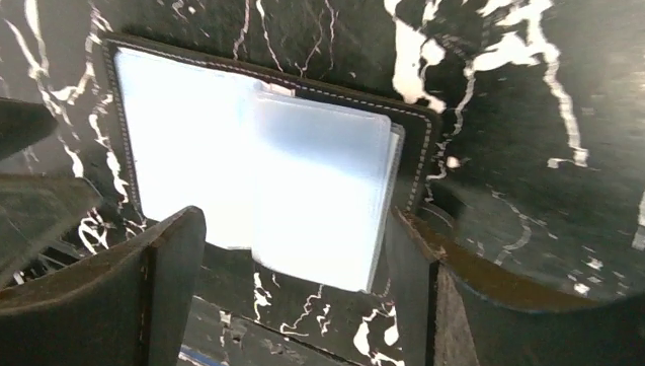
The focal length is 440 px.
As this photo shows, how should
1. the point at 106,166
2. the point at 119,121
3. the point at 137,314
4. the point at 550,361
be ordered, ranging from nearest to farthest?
the point at 550,361 → the point at 137,314 → the point at 119,121 → the point at 106,166

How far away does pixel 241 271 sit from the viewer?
0.26 metres

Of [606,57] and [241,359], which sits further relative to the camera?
[241,359]

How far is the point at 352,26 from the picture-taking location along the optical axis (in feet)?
0.52

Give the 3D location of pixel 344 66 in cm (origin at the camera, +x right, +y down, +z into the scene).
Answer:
(0.8, -4.5, 16.7)

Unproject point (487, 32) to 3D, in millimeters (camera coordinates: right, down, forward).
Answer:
(54, -49, 142)

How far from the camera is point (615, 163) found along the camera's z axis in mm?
148

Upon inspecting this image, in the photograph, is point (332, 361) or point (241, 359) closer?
point (332, 361)

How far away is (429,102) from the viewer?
16.2 centimetres

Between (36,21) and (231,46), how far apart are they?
0.386 feet

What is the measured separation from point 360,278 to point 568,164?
10.3 cm

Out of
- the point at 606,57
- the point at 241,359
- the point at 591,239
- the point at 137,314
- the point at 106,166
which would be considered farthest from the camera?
the point at 241,359

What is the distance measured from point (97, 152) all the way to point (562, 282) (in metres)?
0.25

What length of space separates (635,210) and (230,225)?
0.570 feet

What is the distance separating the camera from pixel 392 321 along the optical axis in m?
0.23

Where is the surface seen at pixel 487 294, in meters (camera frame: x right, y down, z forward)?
(0.027, 0.018, 0.074)

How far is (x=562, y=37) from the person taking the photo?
13.4cm

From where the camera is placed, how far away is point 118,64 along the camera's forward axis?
20.4 centimetres

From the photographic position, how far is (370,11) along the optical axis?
0.15m

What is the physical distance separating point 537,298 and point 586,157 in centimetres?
10.2

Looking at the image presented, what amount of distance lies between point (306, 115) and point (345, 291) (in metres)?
0.10

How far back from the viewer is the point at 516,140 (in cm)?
15.7

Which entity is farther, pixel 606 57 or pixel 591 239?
pixel 591 239
